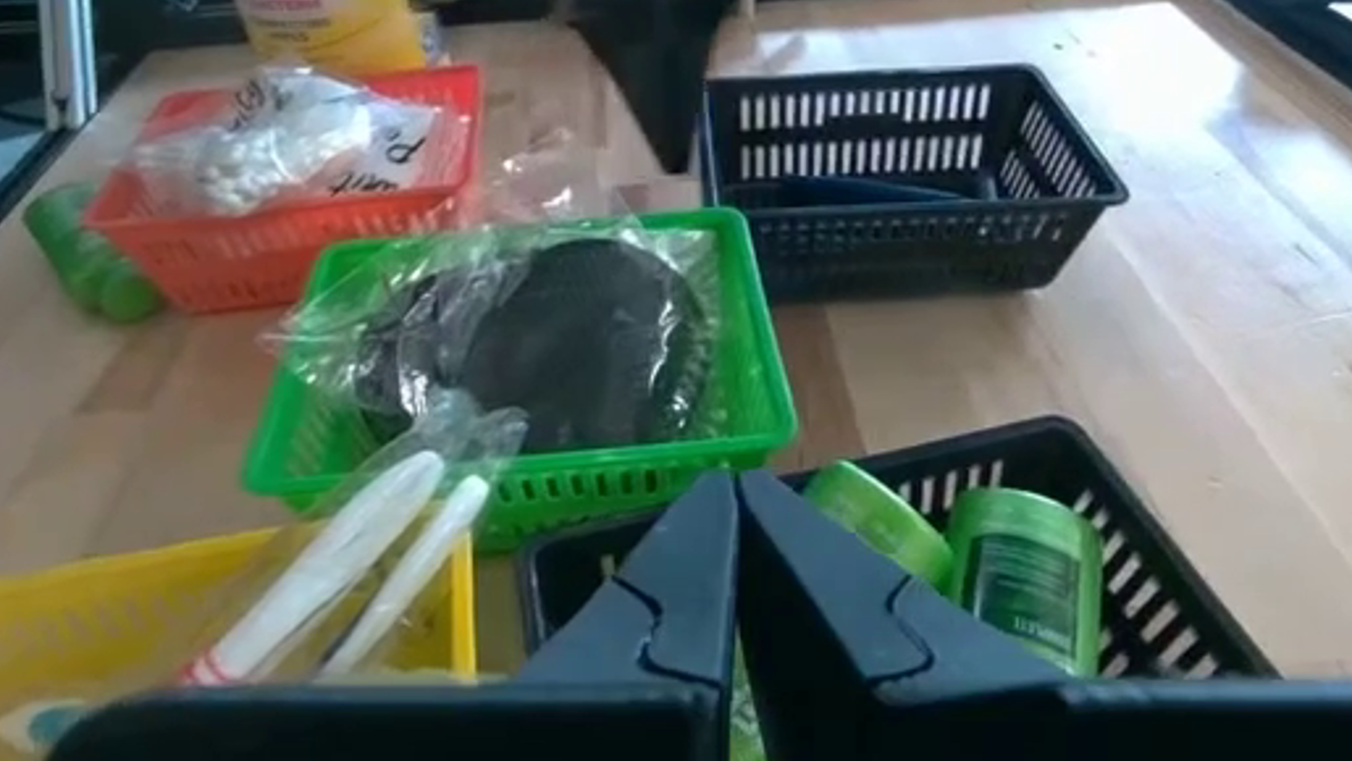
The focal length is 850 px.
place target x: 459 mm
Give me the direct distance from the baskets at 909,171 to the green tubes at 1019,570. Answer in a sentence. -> The baskets at 909,171 and the green tubes at 1019,570 are 10.0 inches apart.
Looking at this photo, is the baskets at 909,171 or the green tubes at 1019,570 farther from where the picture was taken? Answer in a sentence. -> Between the baskets at 909,171 and the green tubes at 1019,570, the object deeper in the scene is the baskets.
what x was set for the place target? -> The place target x is 459 mm.
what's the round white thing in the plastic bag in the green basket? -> The round thing in the green basket is black, not white.
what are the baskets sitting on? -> a light wooden tabletop
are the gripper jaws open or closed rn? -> The jaws look closed, with their tips together.
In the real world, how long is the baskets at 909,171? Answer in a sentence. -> The longest side of the baskets at 909,171 is approximately 7.0 inches.
